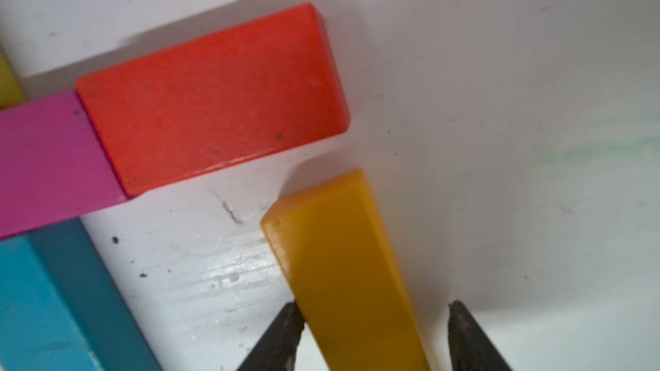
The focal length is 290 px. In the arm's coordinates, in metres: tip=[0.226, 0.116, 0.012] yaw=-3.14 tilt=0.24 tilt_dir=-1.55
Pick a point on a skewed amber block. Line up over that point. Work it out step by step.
Skewed amber block: at (353, 298)
Going straight down, the gripper lands at: (369, 318)
Error right in the picture ≈ -0.005 m
Error up in the picture ≈ 0.016 m
Picture right, in the arm's axes = (cos(yaw), sin(yaw)) = (cos(-3.14), sin(-3.14)) = (-1.000, -0.002)
Picture up, in the arm's axes = (-sin(yaw), cos(yaw)) = (0.002, -1.000)
Move = error right × picture right + error up × picture up = -0.005 × (-1.000, -0.002) + 0.016 × (0.002, -1.000) = (0.005, -0.016) m
Goal = tip + move = (0.226, 0.116) + (0.005, -0.016) = (0.231, 0.100) m
Length of the move = √(0.005² + (-0.016)²) = 0.017 m
Lined up before moving (within 0.02 m)? 0.017 < 0.02, so yes
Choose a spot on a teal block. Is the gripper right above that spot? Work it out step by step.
Teal block: at (18, 322)
Going straight down, the gripper lands at: (369, 318)
Error right in the picture ≈ -0.099 m
Error up in the picture ≈ 0.008 m
Picture right, in the arm's axes = (cos(yaw), sin(yaw)) = (cos(-3.14), sin(-3.14)) = (-1.000, -0.002)
Picture up, in the arm's axes = (-sin(yaw), cos(yaw)) = (0.002, -1.000)
Move = error right × picture right + error up × picture up = -0.099 × (-1.000, -0.002) + 0.008 × (0.002, -1.000) = (0.099, -0.008) m
Goal = tip + move = (0.226, 0.116) + (0.099, -0.008) = (0.325, 0.108) m
Length of the move = √(0.099² + (-0.008)²) = 0.099 m
Lined up (within 0.02 m)? 0.099 ≥ 0.02, so no
